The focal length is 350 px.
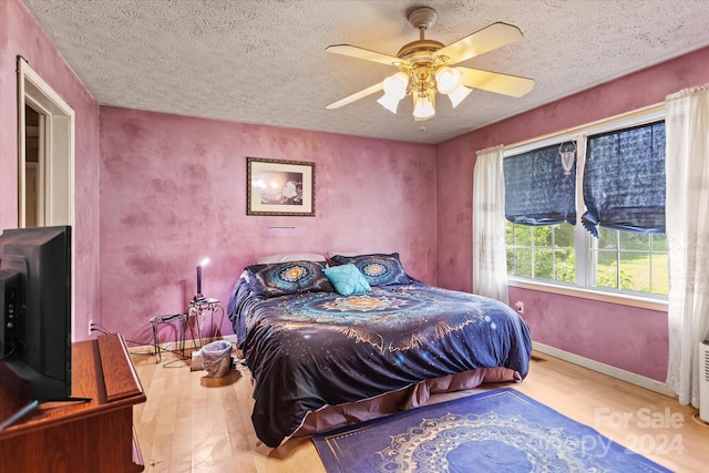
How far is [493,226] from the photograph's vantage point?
148 inches

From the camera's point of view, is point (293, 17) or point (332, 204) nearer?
point (293, 17)

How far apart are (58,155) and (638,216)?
13.8 feet

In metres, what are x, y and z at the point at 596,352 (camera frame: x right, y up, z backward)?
(2.02, -0.97, -2.94)

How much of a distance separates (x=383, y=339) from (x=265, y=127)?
279cm

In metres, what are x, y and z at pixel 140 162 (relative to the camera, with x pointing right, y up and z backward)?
(-2.07, 0.72, -3.42)

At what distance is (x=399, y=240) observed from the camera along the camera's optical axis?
463cm

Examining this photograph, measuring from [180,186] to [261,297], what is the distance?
59.9 inches

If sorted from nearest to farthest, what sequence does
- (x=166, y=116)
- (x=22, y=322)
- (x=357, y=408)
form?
(x=22, y=322), (x=357, y=408), (x=166, y=116)

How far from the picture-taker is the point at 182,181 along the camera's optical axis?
3588 mm

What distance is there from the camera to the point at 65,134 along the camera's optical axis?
245 centimetres

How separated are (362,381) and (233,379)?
4.39 ft

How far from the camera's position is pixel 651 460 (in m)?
1.81

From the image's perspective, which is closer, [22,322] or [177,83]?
[22,322]

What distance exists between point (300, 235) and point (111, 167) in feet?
6.37

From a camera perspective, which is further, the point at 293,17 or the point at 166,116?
the point at 166,116

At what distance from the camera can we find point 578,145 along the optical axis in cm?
306

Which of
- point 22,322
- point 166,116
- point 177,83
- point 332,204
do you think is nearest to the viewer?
point 22,322

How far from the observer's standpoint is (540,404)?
237 centimetres

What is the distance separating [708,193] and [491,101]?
1.69 meters

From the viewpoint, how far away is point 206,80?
273 cm

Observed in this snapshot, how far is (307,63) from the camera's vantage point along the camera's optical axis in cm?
248

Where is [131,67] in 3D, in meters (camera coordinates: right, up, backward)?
(-1.59, 1.21, -2.51)
